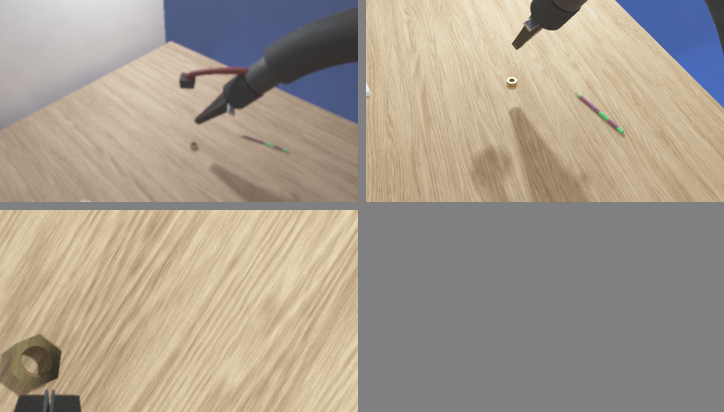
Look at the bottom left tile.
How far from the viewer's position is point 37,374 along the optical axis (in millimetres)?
189

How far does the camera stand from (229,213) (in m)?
0.211

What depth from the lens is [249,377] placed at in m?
0.213

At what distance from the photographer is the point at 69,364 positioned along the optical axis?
19.4 cm

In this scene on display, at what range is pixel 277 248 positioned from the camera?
21.6cm

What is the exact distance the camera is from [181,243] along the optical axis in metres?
0.206

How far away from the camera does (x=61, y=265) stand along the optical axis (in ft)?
0.633
